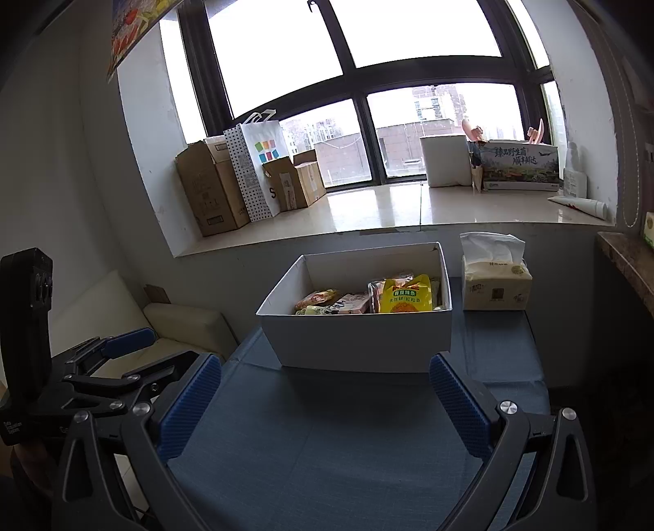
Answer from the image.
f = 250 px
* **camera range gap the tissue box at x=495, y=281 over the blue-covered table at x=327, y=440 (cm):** 7.5
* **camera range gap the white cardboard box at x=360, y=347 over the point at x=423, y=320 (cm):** 5.8
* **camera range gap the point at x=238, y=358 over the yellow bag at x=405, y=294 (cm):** 10.7
